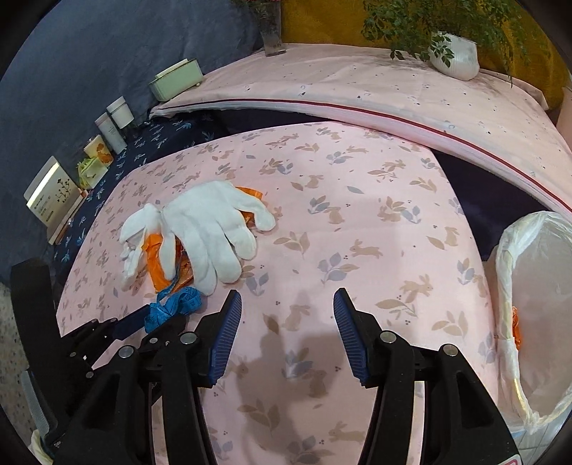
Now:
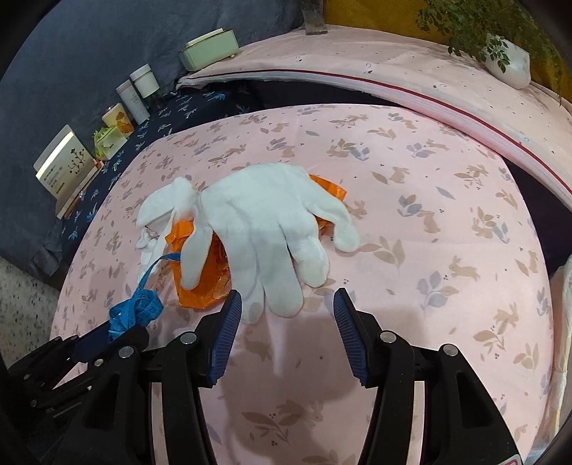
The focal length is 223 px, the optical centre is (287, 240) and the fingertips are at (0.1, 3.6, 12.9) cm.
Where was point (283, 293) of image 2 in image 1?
[227, 267]
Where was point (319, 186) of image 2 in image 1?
[241, 191]
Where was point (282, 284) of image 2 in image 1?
[225, 261]
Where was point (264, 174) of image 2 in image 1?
[202, 189]
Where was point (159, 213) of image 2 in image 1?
[135, 230]
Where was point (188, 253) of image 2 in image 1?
[163, 254]
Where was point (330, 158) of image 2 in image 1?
[261, 176]
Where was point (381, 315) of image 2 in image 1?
[288, 289]
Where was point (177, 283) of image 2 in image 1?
[155, 279]
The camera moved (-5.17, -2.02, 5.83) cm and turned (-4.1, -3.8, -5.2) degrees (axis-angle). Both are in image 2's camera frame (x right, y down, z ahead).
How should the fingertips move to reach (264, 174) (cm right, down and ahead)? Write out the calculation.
Match in image 1: (202, 189)
Lens distortion: too large to triangulate
Depth ≈ 15.3 cm
Right of the camera ≈ -1.7 cm
Down from the camera ≈ -4.7 cm
Offset = (right, down, depth) - fingertips = (-1.7, -4.7, 15.3) - (0.1, 3.6, 12.9) = (-1.8, -8.3, 2.4) cm
Would the fingertips close on that exact spot? no
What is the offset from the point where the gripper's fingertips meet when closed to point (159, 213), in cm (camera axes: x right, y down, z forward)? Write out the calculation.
Match in image 1: (135, 230)
Lens distortion: too large to triangulate
Depth ≈ 16.8 cm
Right of the camera ≈ -11.1 cm
Down from the camera ≈ -2.4 cm
Offset = (right, down, depth) - fingertips = (-11.1, -2.4, 16.8) - (0.1, 3.6, 12.9) = (-11.2, -6.0, 3.9) cm
Would the fingertips close on that exact spot? no
